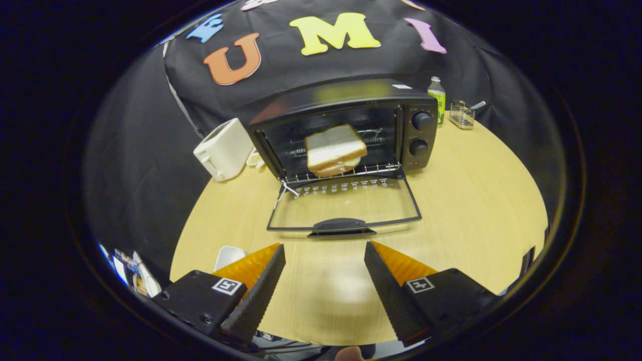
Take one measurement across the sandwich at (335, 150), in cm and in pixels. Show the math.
Actual span: about 10.9 cm
Opposite edges: (307, 160), (364, 141)
Span in pixels = sqrt((364 - 307)^2 + (160 - 141)^2) = 60 px
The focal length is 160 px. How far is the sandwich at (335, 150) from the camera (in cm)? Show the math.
Distance = focal length * actual span / span in pixels = 160 * 10.9 / 60 = 29.1 cm
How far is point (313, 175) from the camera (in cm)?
34.7
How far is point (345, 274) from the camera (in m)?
0.21
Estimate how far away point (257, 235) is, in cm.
30.6
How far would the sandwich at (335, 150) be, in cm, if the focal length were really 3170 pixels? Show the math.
Distance = focal length * actual span / span in pixels = 3170 * 10.9 / 60 = 575.9 cm
